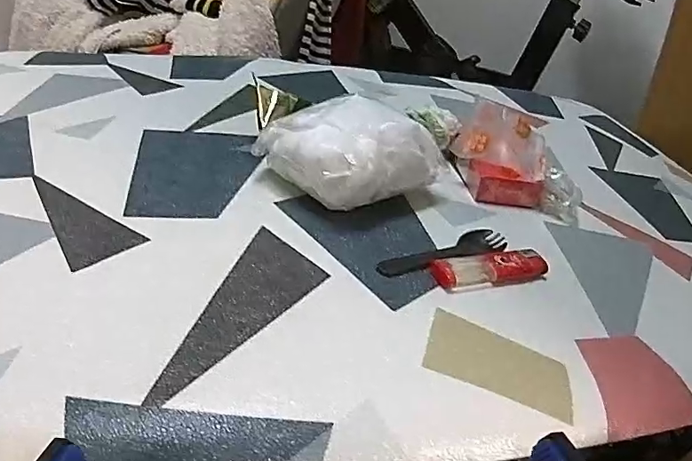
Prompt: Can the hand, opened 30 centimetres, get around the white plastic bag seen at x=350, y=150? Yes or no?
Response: Yes

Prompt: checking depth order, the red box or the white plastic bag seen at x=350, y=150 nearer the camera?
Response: I'd say the white plastic bag.

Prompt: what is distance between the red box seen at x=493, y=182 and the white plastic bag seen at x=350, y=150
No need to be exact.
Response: Roughly 13 centimetres in a straight line.

